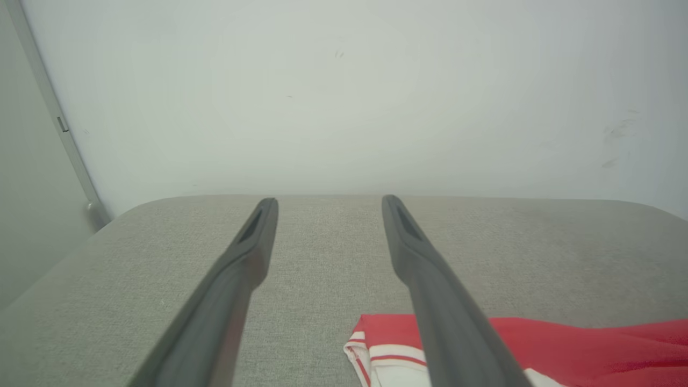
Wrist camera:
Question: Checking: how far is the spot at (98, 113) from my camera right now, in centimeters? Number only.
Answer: 60.8

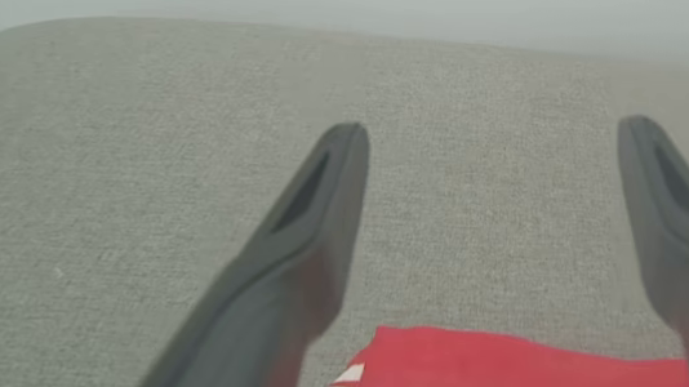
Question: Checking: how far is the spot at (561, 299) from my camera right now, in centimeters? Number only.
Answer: 27.3

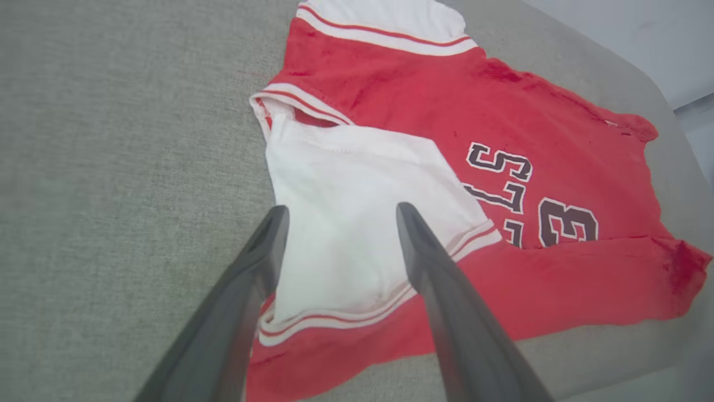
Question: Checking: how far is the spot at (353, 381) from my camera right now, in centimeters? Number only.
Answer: 15.5

